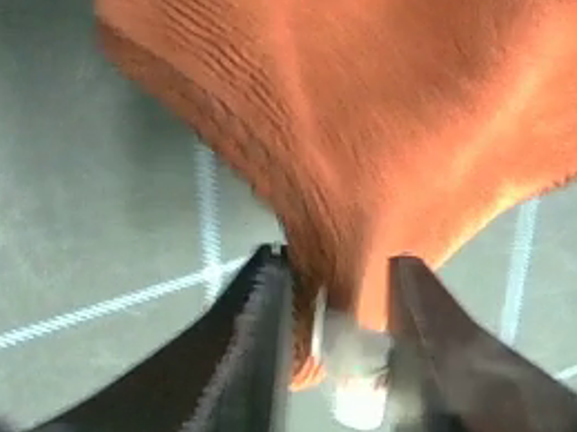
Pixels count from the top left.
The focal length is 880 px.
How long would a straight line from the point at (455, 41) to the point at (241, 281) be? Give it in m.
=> around 0.100 m
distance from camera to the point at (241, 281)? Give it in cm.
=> around 12.4 cm
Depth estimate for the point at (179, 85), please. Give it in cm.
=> around 15.6 cm
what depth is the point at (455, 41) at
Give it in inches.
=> around 7.8 in
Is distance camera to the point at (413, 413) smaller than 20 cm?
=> yes
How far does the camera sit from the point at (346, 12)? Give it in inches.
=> around 7.4 in
